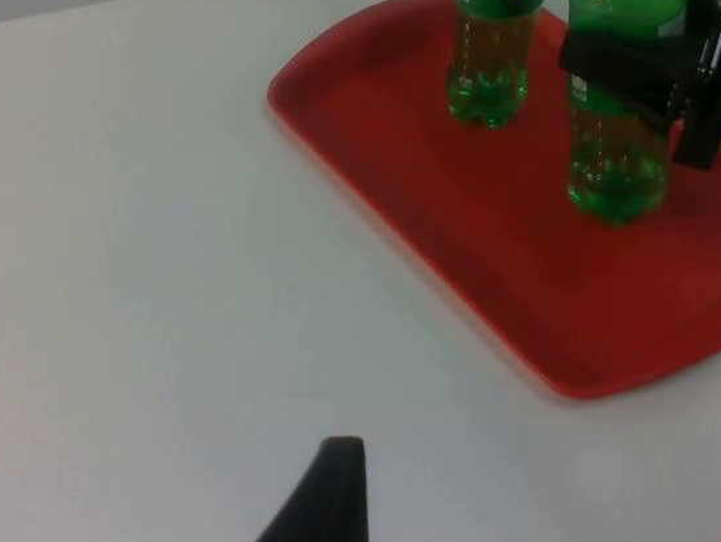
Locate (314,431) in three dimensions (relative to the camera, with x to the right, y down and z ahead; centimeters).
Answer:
(-2.5, 8.7, 43.9)

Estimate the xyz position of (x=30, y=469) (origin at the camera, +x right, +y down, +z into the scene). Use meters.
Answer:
(-0.171, 0.103, 0.427)

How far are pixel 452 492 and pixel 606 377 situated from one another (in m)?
0.115

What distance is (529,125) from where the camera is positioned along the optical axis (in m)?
0.606

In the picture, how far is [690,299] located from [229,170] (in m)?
0.321

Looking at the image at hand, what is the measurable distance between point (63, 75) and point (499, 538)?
48.8 cm

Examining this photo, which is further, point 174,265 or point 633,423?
point 174,265

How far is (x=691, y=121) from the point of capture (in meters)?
0.417

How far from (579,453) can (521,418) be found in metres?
0.035

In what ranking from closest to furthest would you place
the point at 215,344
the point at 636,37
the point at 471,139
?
the point at 636,37
the point at 215,344
the point at 471,139

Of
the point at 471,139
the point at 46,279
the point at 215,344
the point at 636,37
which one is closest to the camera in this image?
the point at 636,37

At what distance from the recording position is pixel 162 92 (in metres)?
0.635

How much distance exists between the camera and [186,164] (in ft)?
1.907

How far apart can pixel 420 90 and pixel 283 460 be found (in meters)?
0.331

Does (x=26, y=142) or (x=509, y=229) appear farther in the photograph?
(x=26, y=142)

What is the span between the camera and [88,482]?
0.422 meters

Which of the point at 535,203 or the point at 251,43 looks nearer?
the point at 535,203

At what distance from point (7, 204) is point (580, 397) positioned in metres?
0.394

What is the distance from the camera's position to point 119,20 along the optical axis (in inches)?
27.61

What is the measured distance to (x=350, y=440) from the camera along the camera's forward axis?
16.55 inches

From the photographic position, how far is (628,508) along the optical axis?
409 mm

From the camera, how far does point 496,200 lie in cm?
55.3

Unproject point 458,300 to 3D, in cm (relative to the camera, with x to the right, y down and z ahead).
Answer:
(6.1, 1.8, 49.6)
